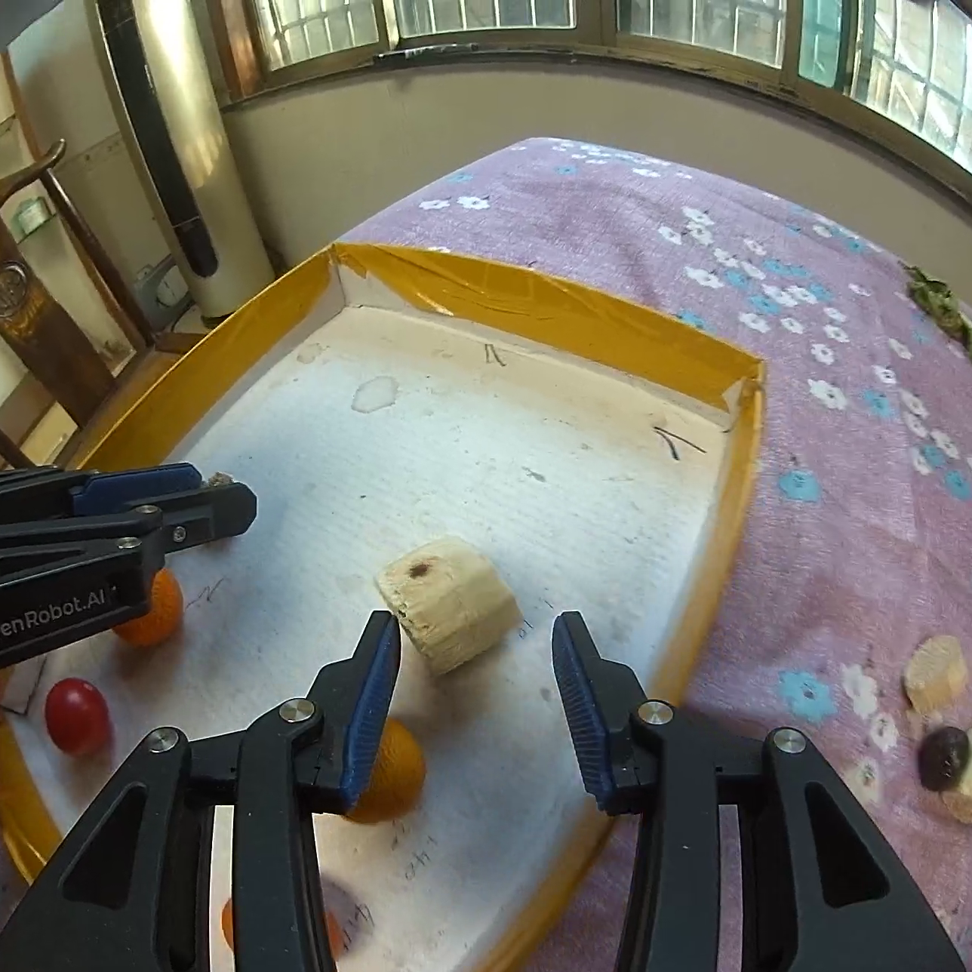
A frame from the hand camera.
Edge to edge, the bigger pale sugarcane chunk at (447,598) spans 0.03 meters.
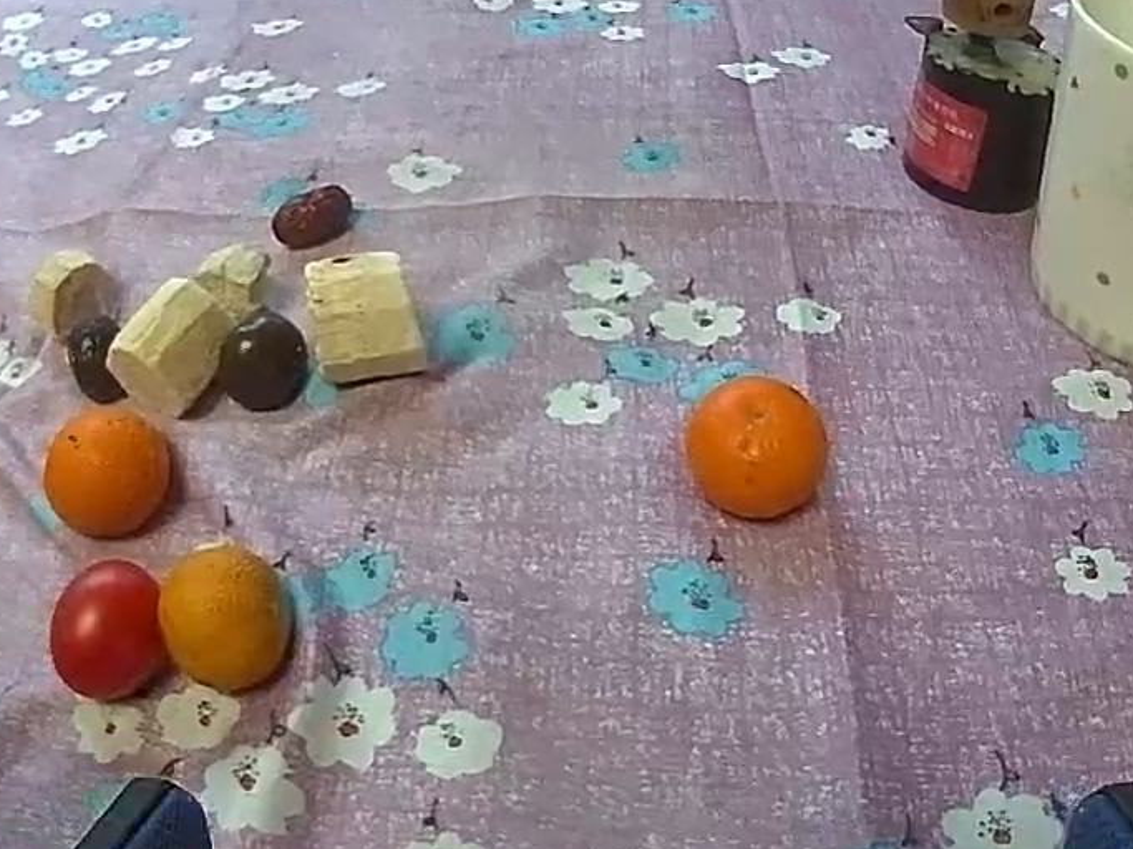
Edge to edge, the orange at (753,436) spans 0.03 meters.
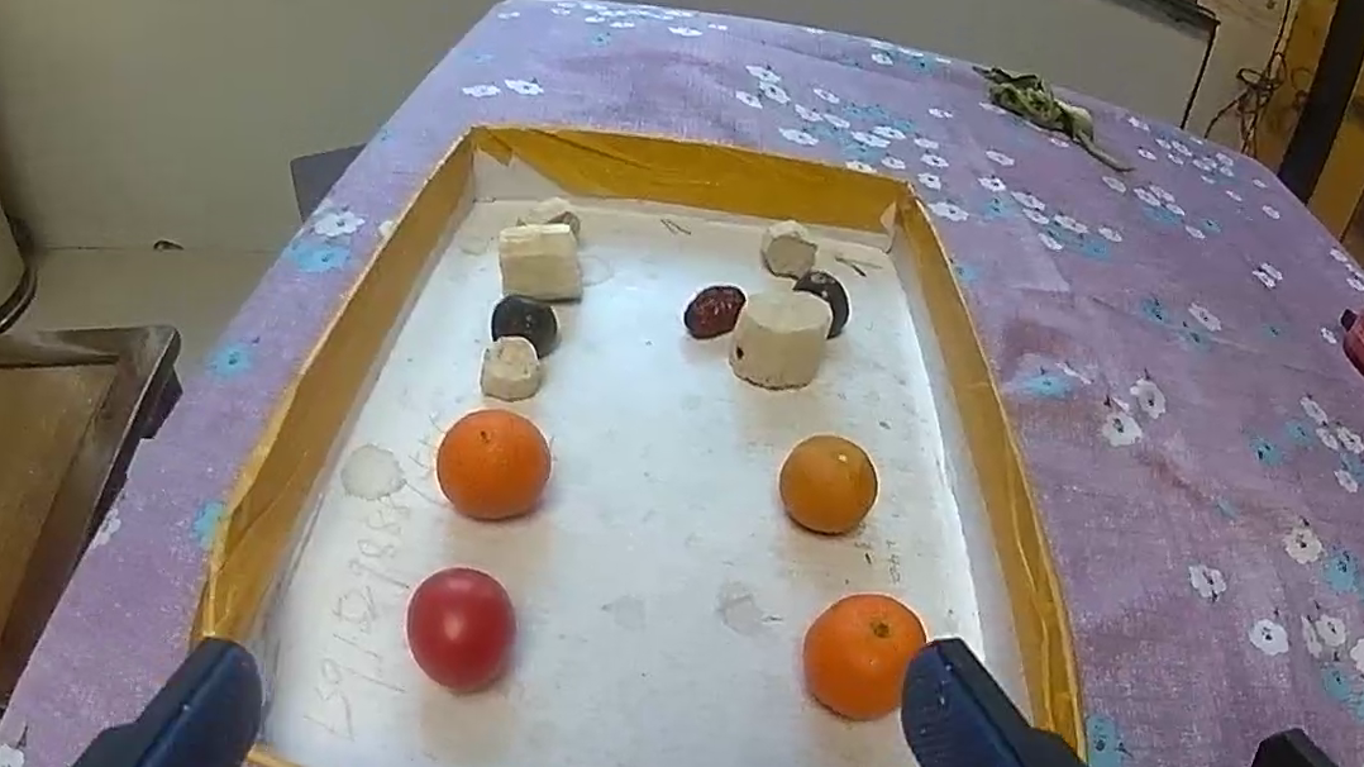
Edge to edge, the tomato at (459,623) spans 0.03 meters.
